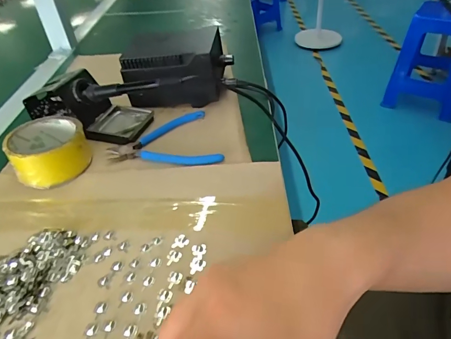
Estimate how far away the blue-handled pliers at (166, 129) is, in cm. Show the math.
Edges: (109, 158), (204, 116)
Actual size across the line of sight ≈ 14.2 cm
Apparent size = √((204 - 109)² + (158 - 116)²) = 104 px
Focal length ≈ 350 px
Depth = focal length · actual size / apparent size = 350 · 14.2 / 104 = 47.8 cm
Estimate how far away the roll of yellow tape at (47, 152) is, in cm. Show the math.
Edges: (11, 165), (86, 138)
Actual size across the line of sight ≈ 9.8 cm
Apparent size = √((86 - 11)² + (165 - 138)²) = 80 px
Depth = focal length · actual size / apparent size = 350 · 9.8 / 80 = 42.9 cm
